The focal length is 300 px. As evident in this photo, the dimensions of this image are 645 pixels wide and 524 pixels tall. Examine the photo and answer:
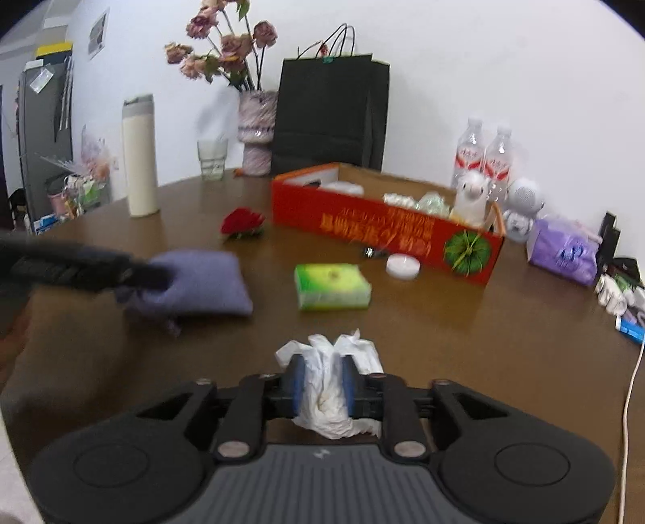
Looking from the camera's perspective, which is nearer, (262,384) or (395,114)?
(262,384)

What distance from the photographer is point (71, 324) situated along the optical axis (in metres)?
0.21

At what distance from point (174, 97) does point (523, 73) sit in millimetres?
1187

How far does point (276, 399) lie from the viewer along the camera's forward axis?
0.294 feet

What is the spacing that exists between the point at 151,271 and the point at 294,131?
590mm

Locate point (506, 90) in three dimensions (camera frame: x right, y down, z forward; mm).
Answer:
(388, -421, 438)

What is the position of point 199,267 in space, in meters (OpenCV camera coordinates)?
(-0.098, -0.018, 0.224)

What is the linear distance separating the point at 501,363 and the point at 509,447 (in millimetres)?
211

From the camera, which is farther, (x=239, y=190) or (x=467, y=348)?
(x=239, y=190)

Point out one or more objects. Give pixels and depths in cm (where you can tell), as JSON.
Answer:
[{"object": "white round lid", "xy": [403, 266], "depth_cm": 33.7}, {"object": "purple pack", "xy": [562, 252], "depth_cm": 37.3}, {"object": "red cardboard box", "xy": [382, 226], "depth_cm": 36.2}, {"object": "crumpled white wad", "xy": [322, 396], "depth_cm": 12.3}, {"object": "green tissue pack", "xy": [332, 286], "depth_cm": 27.0}, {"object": "white cable", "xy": [629, 395]}]

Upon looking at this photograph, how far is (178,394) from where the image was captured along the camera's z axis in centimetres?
7.8

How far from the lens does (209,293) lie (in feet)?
0.75

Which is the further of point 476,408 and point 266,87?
point 266,87

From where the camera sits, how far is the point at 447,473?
0.152ft

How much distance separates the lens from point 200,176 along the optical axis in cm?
73.8

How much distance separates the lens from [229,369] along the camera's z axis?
0.20 meters

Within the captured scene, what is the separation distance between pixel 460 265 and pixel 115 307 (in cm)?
38.6

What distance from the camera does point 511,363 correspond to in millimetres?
223
